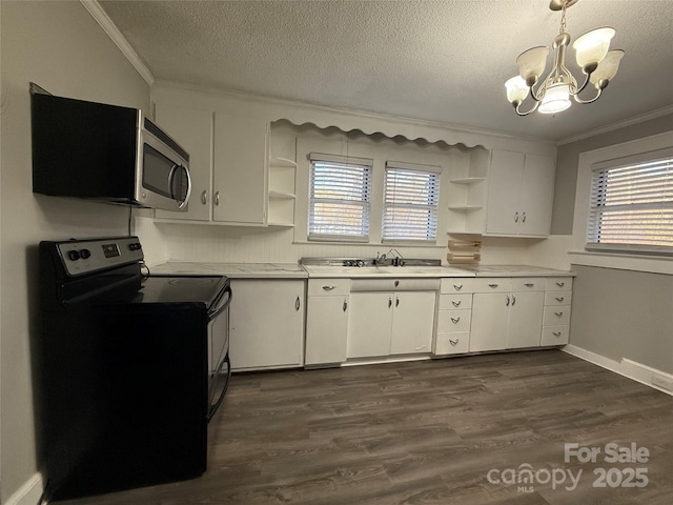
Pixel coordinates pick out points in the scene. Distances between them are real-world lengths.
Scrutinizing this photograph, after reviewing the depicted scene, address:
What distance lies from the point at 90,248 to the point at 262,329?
137 centimetres

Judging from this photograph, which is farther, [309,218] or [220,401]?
[309,218]

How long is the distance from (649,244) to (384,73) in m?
2.90

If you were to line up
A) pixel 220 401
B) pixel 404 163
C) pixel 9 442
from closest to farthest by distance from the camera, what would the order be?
pixel 9 442 < pixel 220 401 < pixel 404 163

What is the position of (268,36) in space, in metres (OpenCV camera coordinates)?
(-0.42, -1.33, 1.76)

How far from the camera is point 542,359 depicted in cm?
308

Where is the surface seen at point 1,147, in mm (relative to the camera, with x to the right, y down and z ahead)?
(-1220, -381, 1045)

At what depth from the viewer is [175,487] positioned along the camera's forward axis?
139cm

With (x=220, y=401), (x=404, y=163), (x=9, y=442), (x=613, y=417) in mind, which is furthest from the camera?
(x=404, y=163)

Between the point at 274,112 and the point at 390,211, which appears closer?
the point at 274,112

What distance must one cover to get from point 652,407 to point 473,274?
1.60 m

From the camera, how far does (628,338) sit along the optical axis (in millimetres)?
2768

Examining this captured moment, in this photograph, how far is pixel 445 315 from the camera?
2887mm

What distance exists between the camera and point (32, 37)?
1.15m

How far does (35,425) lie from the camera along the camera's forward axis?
1259 mm

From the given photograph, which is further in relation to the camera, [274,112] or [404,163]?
[404,163]

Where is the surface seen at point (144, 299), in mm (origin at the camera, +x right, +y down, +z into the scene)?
(-929, 227, 1389)

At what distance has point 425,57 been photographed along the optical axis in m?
1.89

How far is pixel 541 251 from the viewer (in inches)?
145

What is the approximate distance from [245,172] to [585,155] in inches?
144

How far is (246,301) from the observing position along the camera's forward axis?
2.38 m

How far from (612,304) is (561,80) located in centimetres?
264

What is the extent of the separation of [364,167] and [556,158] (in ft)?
7.90
